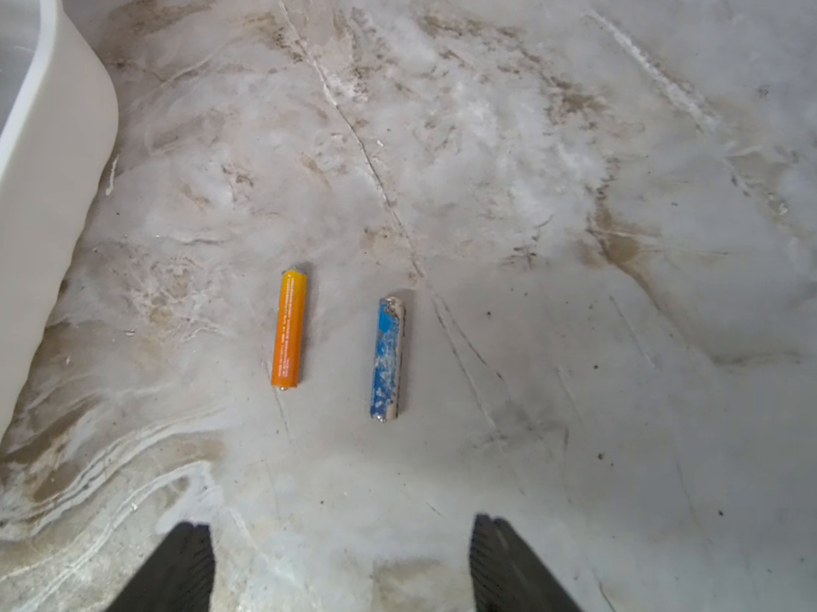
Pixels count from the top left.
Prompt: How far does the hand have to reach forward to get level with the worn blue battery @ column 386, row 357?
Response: 90 mm

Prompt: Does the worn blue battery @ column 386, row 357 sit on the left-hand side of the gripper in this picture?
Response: no

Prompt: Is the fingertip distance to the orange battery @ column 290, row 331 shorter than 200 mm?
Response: yes

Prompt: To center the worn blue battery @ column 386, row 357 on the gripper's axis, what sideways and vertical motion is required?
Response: right 15 mm; down 25 mm

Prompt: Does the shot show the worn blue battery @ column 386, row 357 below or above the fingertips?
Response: above

